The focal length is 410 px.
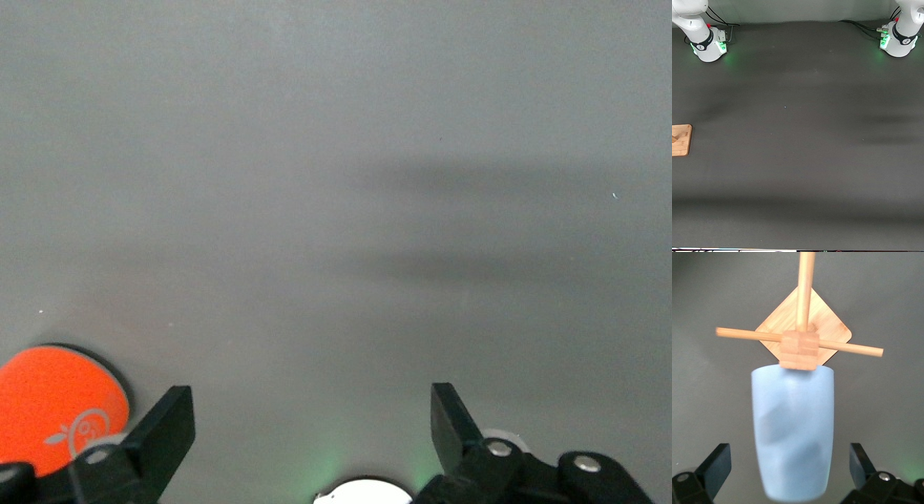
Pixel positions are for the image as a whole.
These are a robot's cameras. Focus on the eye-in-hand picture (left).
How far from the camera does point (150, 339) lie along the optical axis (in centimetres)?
56.3

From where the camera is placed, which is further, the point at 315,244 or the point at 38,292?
the point at 38,292

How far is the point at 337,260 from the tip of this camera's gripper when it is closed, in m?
0.323

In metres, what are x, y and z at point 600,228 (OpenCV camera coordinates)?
(0.283, -0.030, 0.436)

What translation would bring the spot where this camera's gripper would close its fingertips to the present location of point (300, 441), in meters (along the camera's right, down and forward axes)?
(-0.049, 0.222, 0.459)

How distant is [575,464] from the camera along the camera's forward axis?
9.6cm

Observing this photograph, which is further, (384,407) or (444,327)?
(384,407)

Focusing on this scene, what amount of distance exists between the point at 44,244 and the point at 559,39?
2.028ft

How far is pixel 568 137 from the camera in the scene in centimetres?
40.1

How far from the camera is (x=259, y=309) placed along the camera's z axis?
1.716ft

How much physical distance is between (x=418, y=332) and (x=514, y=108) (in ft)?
0.914

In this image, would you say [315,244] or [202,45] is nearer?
[202,45]

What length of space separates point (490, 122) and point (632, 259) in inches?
8.94

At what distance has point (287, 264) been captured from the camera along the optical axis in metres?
0.491

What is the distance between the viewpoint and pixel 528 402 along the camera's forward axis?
548mm

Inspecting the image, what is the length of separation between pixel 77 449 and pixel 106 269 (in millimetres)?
224

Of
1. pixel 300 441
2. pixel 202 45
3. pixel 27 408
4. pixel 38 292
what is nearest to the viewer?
pixel 202 45

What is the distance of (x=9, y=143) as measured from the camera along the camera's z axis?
1.497ft

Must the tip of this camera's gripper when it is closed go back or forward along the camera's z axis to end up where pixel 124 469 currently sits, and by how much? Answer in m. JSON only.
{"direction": "back", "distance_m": 0.065}

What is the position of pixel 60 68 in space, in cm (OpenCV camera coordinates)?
(-28.8, -19.4, 41.6)

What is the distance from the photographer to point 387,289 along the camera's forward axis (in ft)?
1.616

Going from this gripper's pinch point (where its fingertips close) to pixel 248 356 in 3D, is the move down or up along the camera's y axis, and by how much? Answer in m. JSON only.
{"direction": "down", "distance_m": 0.075}

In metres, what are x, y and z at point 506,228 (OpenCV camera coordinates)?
(0.184, -0.030, 0.446)

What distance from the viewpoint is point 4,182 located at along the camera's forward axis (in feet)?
1.568

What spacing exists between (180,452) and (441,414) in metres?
0.090

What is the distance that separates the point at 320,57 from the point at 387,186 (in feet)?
0.472

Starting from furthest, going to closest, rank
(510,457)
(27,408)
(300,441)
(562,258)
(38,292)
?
(300,441), (38,292), (27,408), (562,258), (510,457)
